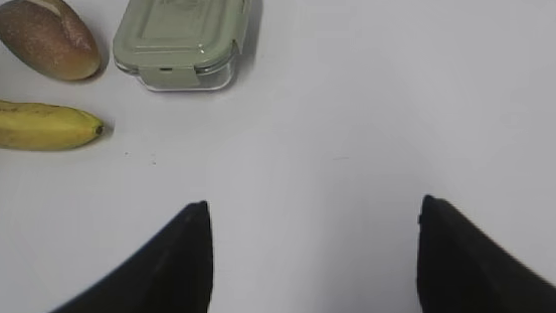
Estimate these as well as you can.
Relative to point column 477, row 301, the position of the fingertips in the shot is higher.
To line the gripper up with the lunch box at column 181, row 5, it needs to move 108 millimeters left.
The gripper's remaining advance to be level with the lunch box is 337 millimeters.
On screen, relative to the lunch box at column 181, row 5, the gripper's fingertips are lower.
